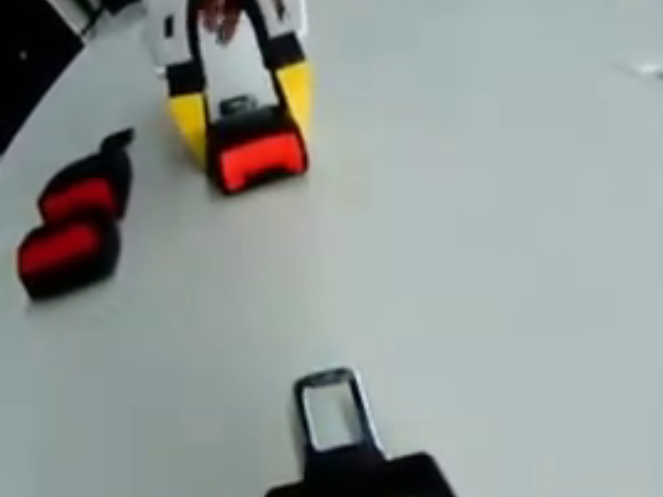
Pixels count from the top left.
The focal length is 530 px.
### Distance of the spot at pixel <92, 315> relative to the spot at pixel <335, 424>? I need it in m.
0.134 metres

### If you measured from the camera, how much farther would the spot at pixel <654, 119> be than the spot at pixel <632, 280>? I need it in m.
0.119 metres

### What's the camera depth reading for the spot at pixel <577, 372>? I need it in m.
0.158 metres

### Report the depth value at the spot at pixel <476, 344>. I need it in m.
0.174 metres

